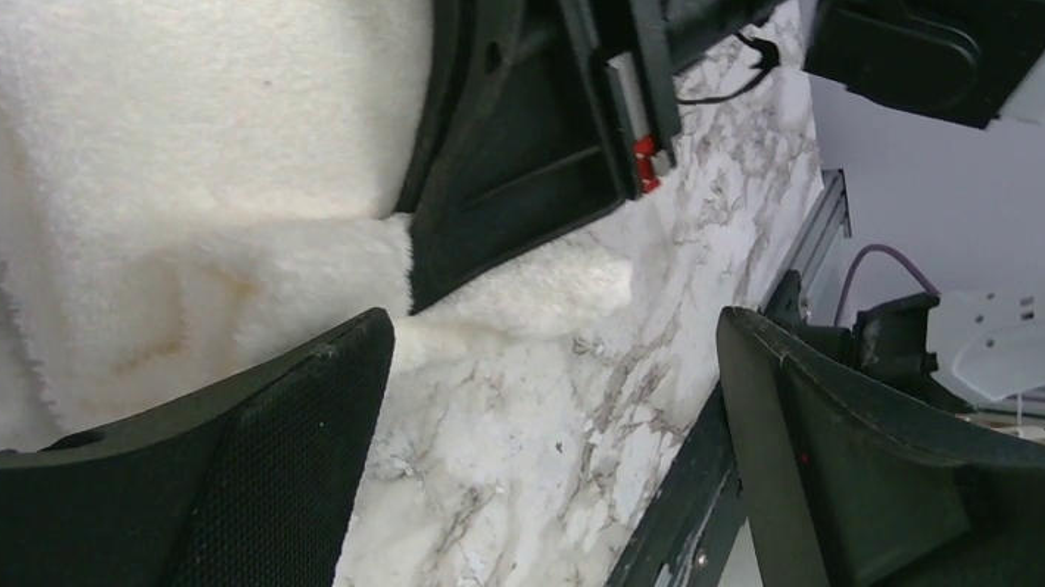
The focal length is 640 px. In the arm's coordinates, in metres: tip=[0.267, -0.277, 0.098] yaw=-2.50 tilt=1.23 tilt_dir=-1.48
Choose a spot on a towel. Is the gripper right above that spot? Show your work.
Towel: pixel (195, 13)
Where the gripper would land: (329, 311)
Offset right in the picture ≈ -0.042 m
Offset up in the picture ≈ 0.079 m
Picture right, in the arm's axes = (cos(yaw), sin(yaw)) = (cos(-2.50), sin(-2.50)) = (-0.801, -0.598)
Picture up, in the arm's axes = (-sin(yaw), cos(yaw)) = (0.598, -0.801)
Move = offset right × picture right + offset up × picture up = -0.042 × (-0.801, -0.598) + 0.079 × (0.598, -0.801) = (0.081, -0.038) m
Target = tip + move = (0.267, -0.277) + (0.081, -0.038) = (0.348, -0.315) m
Distance to move = √(0.081² + (-0.038)²) = 0.089 m
Lined up (within 0.02 m)? 0.089 ≥ 0.02, so no
